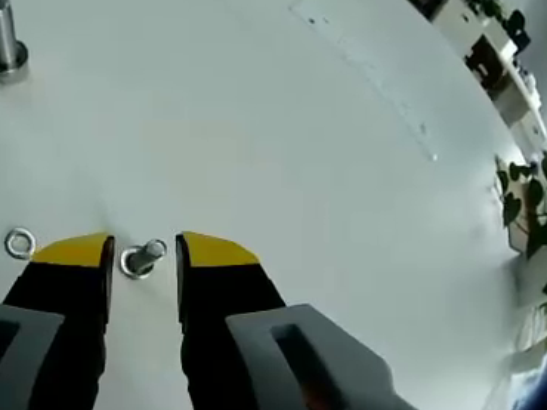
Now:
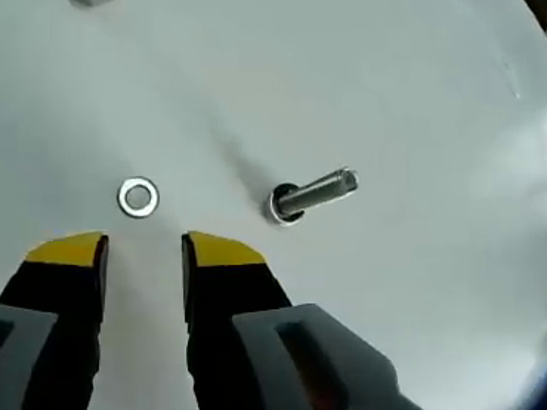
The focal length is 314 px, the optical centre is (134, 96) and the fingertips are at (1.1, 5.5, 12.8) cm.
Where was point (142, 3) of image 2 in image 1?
[50, 85]
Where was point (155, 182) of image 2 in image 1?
[34, 233]
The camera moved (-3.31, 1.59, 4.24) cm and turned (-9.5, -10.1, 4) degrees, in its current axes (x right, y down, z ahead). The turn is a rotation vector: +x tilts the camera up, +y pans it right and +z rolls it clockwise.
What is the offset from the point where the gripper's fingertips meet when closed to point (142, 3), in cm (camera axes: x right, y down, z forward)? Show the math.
Match in image 1: (50, 85)
Lens distortion: too large to triangulate
Estimated depth: about 19.6 cm
Right of the camera: about 0.5 cm
Down from the camera: about -6.0 cm
From the fingertips = (right, down, depth) - fingertips = (0.5, -6.0, 19.6) - (1.1, 5.5, 12.8) = (-0.6, -11.5, 6.8) cm
Between the fingers? no
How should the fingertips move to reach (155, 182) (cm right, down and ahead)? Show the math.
Match in image 1: (34, 233)
Lens distortion: too large to triangulate
Estimated depth: about 14.4 cm
Right of the camera: about 1.0 cm
Down from the camera: about 4.1 cm
From the fingertips = (right, down, depth) - fingertips = (1.0, 4.1, 14.4) - (1.1, 5.5, 12.8) = (-0.1, -1.4, 1.6) cm
Between the fingers? no
